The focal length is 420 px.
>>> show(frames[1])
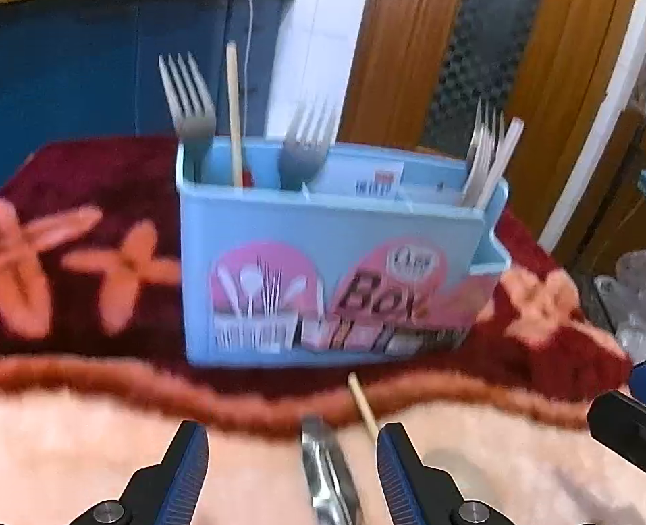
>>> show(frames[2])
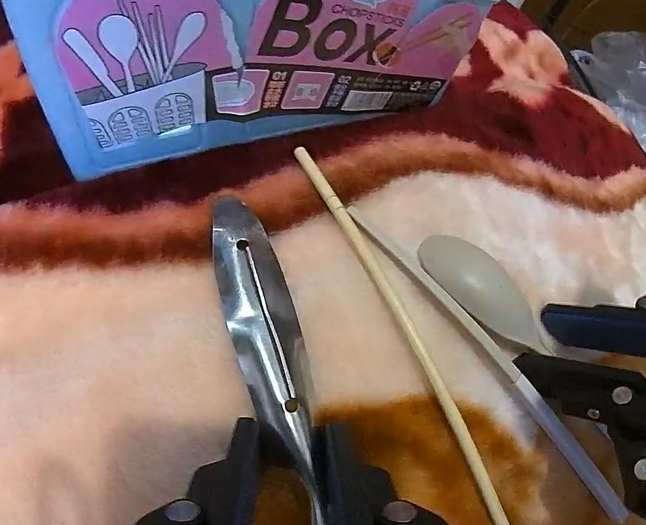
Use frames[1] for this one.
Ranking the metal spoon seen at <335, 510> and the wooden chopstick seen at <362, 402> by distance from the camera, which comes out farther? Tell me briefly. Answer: The wooden chopstick, by depth.
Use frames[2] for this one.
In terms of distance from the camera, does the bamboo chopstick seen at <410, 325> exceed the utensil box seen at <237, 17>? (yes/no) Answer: Yes
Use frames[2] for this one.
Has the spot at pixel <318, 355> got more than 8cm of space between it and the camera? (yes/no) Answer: Yes
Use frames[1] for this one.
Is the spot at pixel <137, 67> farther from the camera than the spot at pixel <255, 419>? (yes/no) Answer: Yes
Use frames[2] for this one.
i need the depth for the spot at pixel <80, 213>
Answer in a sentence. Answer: The camera is 13.2cm from the spot at pixel <80, 213>.
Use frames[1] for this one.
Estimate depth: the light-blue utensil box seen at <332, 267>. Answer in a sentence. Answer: Its depth is about 19.2cm.
